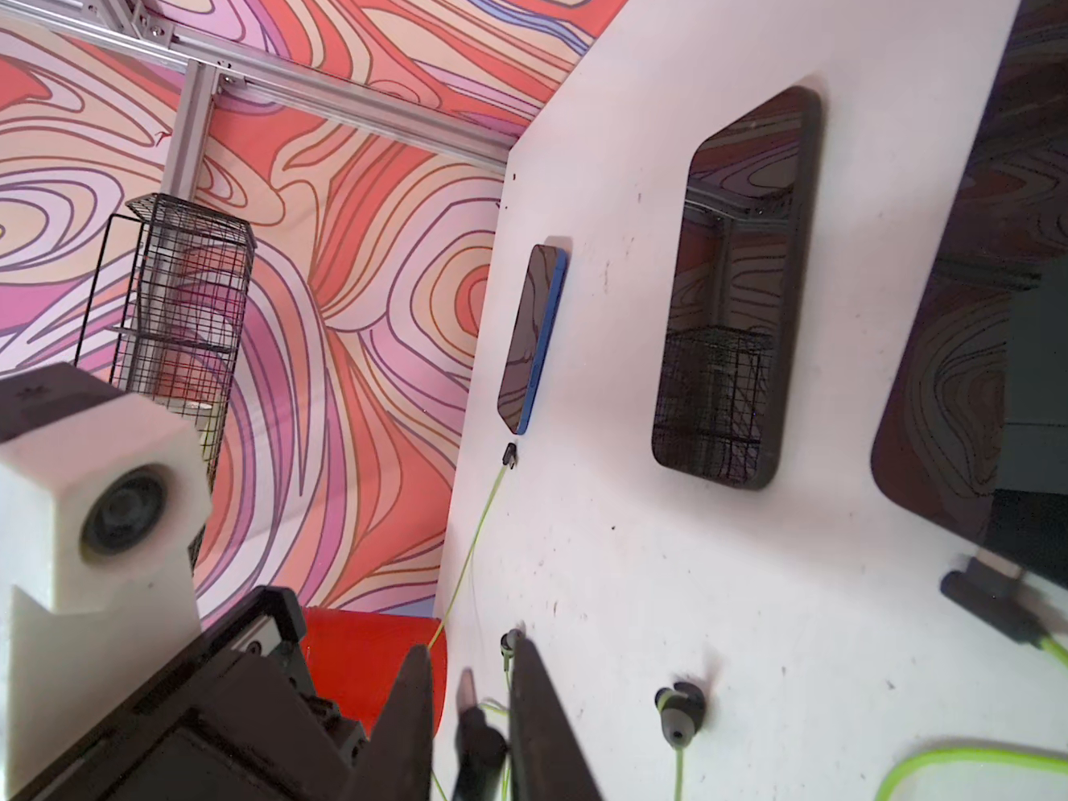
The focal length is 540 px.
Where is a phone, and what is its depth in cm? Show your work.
Pixel: (729, 288)
Edge pixels: (710, 481), (762, 105)
Apparent size = √((762 - 710)² + (481 - 105)²) = 380 px
Physical size ≈ 15.3 cm
Depth = focal length · physical size / apparent size = 540 · 15.3 / 380 = 21.7 cm
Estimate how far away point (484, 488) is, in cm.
53.5
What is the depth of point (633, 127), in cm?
37.0
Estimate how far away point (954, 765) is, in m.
0.134
